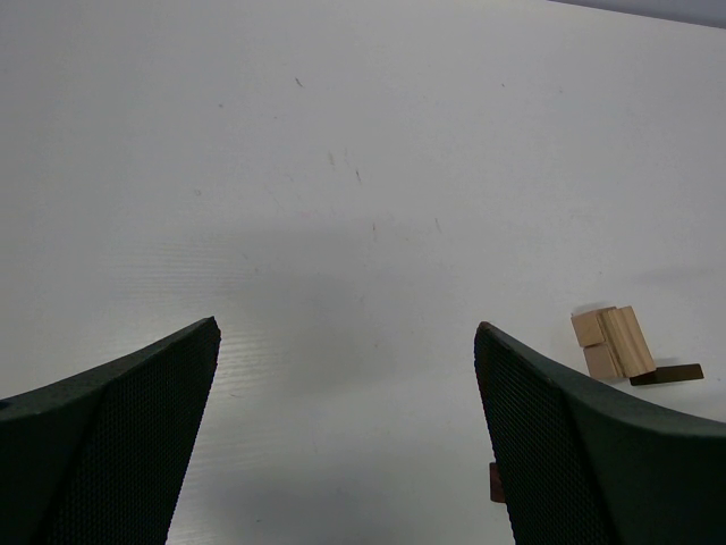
Prompt: Tell which is farther away: pixel column 522, row 112 or pixel column 116, row 382. Answer in a sentence.
Response: Pixel column 522, row 112 is farther.

Prompt: Looking at this photo, what's the depth of pixel column 490, row 404? [centimeters] Answer in a sentence.
Response: It's about 12.8 centimeters away.

Prompt: Tell me how far into the scene pixel column 67, row 295 sits, measured from the camera. [centimeters] Answer in a sentence.
Response: Its depth is about 32.0 centimeters.

Prompt: quick q: pixel column 609, row 25 farther from cam than pixel column 427, row 59? Yes or no?
Response: yes

Prompt: Could you estimate how far pixel column 298, row 269 is from the camera? [centimeters] Tell me briefly.
Response: Roughly 37.4 centimeters from the viewpoint.

Prompt: Could you work out the distance between pixel column 67, row 295 and pixel column 609, row 25? [centimeters] Tell me briefly.
Response: About 71.2 centimeters apart.

Prompt: Work out how far pixel column 298, row 269 is from pixel column 522, row 112. [centimeters] Tell me briefly.
Response: Roughly 32.3 centimeters.

Prompt: Calculate the distance from pixel column 427, row 59 to pixel column 490, row 404. [centimeters] Answer in a sentence.
Response: I get 45.4 centimeters.

